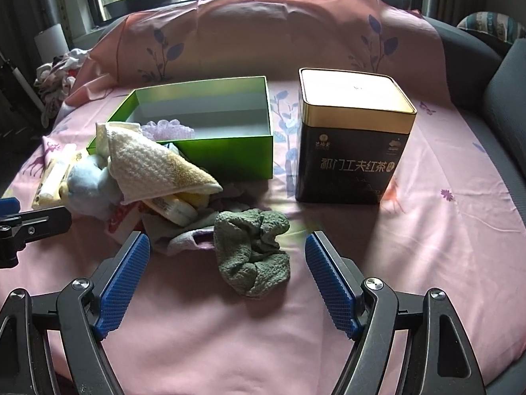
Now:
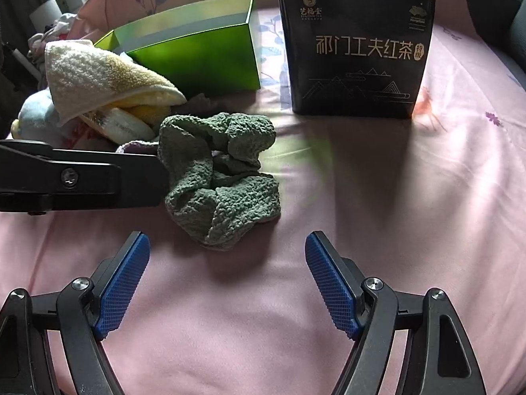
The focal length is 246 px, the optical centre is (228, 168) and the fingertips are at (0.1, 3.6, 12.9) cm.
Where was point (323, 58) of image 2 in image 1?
[324, 171]
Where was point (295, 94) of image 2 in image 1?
[299, 188]
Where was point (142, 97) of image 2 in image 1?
[195, 190]
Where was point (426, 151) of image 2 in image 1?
[386, 231]
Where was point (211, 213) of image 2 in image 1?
[253, 278]
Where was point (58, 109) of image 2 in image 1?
[124, 191]
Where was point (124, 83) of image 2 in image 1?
[184, 180]
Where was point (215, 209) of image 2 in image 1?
[257, 276]
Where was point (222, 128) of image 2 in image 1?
[258, 223]
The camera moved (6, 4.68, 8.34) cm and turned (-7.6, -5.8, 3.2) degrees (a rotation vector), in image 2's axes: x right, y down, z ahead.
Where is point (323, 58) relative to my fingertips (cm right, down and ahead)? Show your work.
Same point in image 1: (324, 171)
Lens distortion: too large to triangulate
Estimated depth ≈ 16.3 cm
Right of the camera ≈ 7.3 cm
Down from the camera ≈ -8.4 cm
From the fingertips = (right, down, depth) − fingertips = (7.3, -8.4, 16.3) − (0.1, 3.6, 12.9) = (7.2, -12.0, 3.4) cm
Would the fingertips close on that exact spot? no
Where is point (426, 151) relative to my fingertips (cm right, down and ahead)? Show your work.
Same point in image 1: (386, 231)
Lens distortion: too large to triangulate
Estimated depth ≈ 15.3 cm
Right of the camera ≈ 16.3 cm
Down from the camera ≈ -1.4 cm
From the fingertips = (right, down, depth) − fingertips = (16.3, -1.4, 15.3) − (0.1, 3.6, 12.9) = (16.2, -5.0, 2.4) cm
Would the fingertips close on that exact spot? no
